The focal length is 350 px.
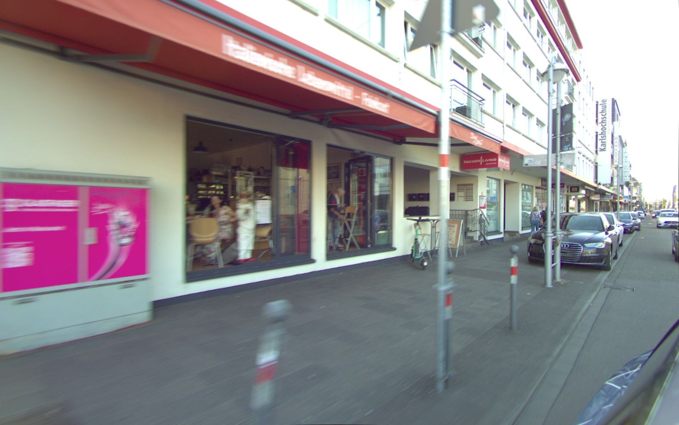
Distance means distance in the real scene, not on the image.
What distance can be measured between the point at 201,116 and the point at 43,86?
1884 millimetres

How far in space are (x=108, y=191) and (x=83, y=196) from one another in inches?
9.5

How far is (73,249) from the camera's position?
3.73 meters

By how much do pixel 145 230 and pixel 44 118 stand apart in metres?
1.66

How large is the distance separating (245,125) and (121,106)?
1881mm

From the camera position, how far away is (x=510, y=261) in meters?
9.70

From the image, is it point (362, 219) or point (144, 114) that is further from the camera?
point (362, 219)

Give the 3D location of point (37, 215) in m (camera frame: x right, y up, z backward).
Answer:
(-2.98, -0.07, -3.51)

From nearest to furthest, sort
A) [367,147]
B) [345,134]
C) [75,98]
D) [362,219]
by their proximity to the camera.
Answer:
[75,98] < [345,134] < [367,147] < [362,219]

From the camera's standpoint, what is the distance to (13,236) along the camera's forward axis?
3.38 meters

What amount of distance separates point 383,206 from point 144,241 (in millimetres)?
6184

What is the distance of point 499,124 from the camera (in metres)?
15.5

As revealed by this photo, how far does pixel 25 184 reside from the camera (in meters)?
3.45

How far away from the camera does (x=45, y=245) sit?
3.56 meters

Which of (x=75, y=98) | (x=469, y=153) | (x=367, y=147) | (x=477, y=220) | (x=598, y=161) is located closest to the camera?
(x=75, y=98)

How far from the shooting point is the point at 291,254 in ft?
23.2

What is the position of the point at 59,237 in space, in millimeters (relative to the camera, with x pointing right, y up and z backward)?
(-2866, -287, -3654)

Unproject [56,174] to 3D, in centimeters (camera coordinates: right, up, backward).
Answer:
(-287, 34, -362)

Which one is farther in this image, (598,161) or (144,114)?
(598,161)

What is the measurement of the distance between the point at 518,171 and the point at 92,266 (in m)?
18.4

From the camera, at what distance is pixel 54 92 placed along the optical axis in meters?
4.04

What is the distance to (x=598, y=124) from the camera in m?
41.3

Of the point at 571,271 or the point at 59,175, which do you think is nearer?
the point at 59,175
